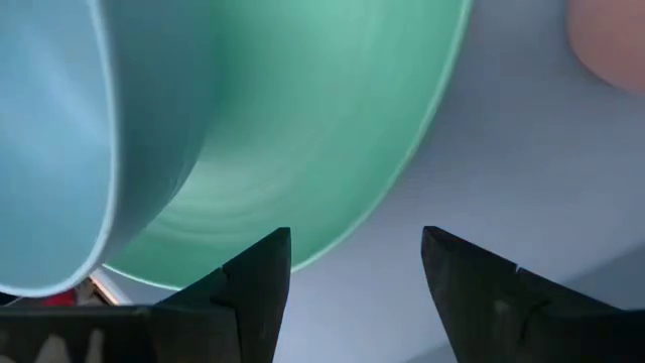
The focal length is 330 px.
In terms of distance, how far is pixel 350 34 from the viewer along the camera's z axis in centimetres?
11.7

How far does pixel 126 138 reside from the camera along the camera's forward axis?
0.251 feet

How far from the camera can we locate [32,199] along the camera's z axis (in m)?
0.130

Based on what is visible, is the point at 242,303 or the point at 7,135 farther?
the point at 7,135

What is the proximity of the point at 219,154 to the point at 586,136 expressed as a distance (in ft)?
0.471

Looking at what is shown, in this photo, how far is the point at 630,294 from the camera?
119 millimetres

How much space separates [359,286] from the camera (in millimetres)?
162

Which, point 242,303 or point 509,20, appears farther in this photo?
point 509,20

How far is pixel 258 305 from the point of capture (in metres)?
0.070

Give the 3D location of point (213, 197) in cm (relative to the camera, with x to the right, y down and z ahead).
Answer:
(-5.4, 0.7, 15.8)

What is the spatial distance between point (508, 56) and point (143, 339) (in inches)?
4.95

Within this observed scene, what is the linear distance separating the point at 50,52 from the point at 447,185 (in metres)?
0.175

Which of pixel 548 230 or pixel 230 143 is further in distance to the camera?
pixel 230 143

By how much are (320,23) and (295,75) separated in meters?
0.021

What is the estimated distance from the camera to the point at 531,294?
0.061 meters

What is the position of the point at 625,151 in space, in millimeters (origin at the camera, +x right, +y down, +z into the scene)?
(99, -10, 106)

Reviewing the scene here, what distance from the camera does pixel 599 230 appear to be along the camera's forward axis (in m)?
0.115

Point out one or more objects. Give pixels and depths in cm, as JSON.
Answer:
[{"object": "tray floor", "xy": [484, 151], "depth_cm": 12.1}]
